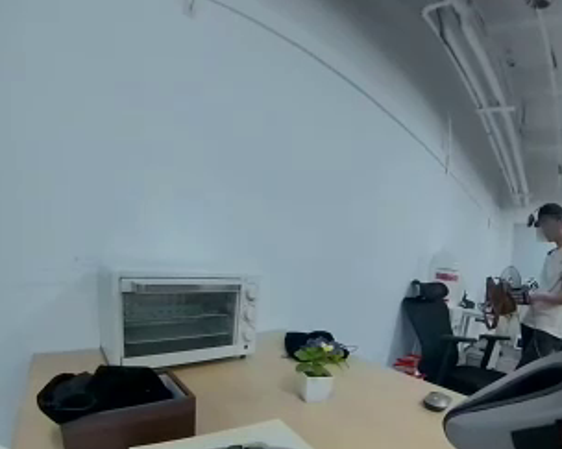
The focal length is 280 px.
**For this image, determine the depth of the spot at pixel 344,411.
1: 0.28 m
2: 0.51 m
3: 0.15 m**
2: 0.51 m

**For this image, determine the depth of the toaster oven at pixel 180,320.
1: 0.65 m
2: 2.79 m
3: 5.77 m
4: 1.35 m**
1: 0.65 m

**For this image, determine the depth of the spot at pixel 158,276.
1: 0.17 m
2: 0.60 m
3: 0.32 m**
2: 0.60 m

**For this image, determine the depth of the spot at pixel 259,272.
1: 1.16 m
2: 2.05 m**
1: 1.16 m

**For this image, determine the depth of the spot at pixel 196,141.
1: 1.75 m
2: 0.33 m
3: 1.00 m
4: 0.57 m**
3: 1.00 m

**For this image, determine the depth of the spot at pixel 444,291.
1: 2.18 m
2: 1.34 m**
1: 2.18 m

